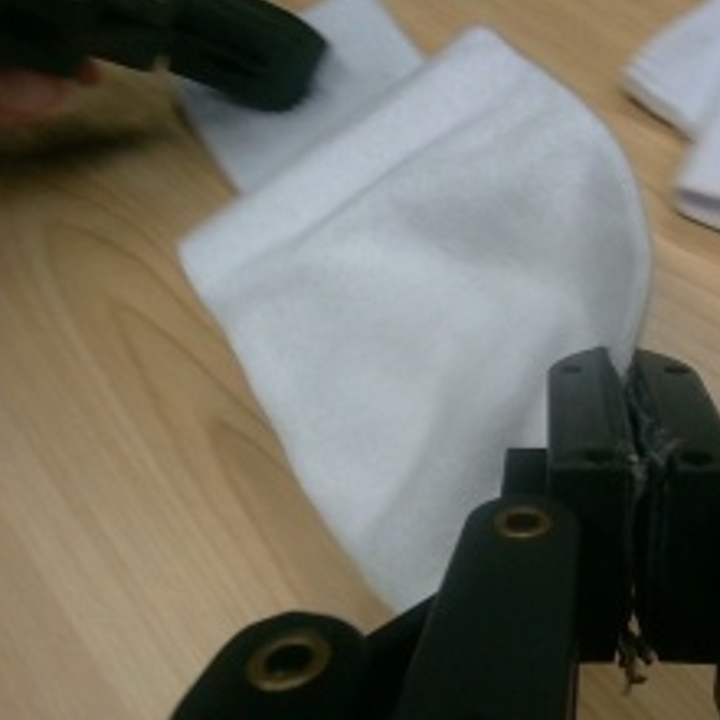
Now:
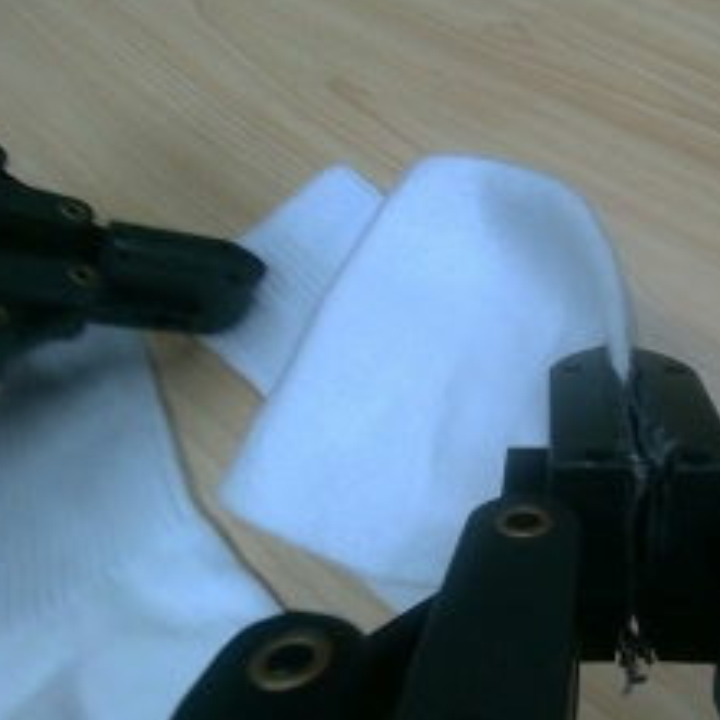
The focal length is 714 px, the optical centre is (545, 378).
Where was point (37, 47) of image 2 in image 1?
out of view
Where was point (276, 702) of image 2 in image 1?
on the gripper
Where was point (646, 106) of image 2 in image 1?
out of view
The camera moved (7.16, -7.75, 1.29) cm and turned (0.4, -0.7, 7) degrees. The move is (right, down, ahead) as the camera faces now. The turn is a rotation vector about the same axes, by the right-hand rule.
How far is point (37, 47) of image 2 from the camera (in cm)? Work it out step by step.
Same point in image 1: out of view, so can't triangulate
Depth by eye ≈ 29.3 cm
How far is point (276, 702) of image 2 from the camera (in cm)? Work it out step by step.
Same point in image 1: it moves with the camera, so can't triangulate
Depth by eye ≈ 5.3 cm
